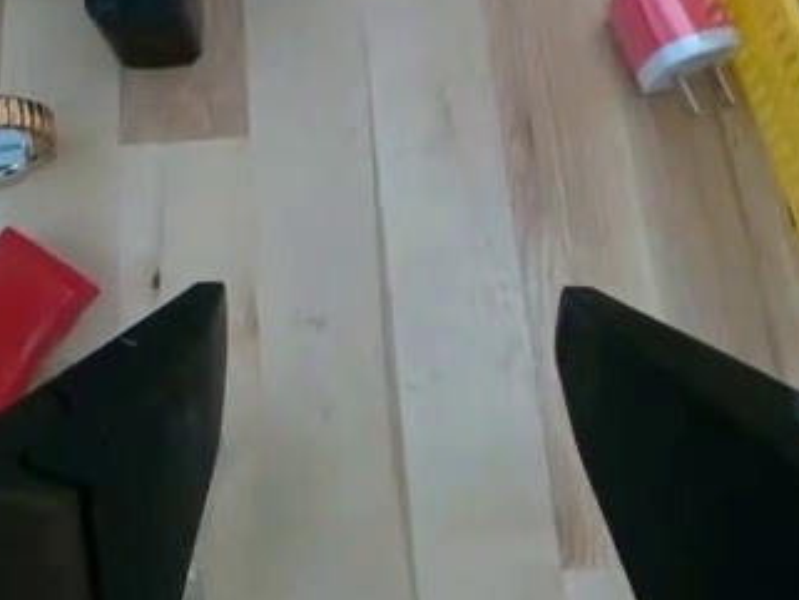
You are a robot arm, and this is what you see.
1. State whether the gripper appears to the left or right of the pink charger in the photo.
left
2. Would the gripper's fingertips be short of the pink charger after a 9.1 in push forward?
No
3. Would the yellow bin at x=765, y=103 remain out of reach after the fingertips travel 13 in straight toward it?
No
